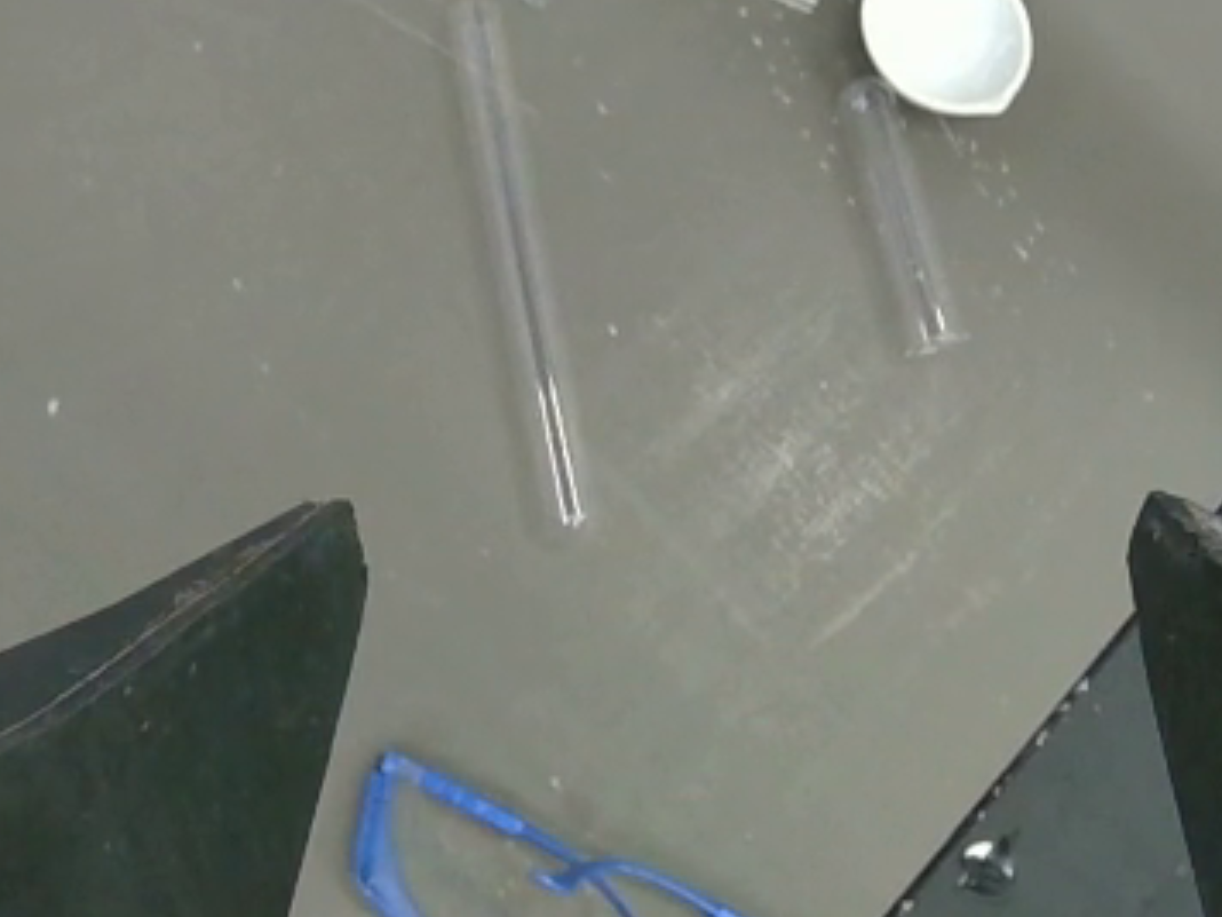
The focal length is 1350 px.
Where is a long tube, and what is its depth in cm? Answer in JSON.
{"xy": [475, 18], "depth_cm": 45.5}
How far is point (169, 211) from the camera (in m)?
0.414
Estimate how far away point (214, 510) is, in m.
0.395
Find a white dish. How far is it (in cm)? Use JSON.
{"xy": [945, 25], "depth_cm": 48.3}
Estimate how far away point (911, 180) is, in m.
0.471
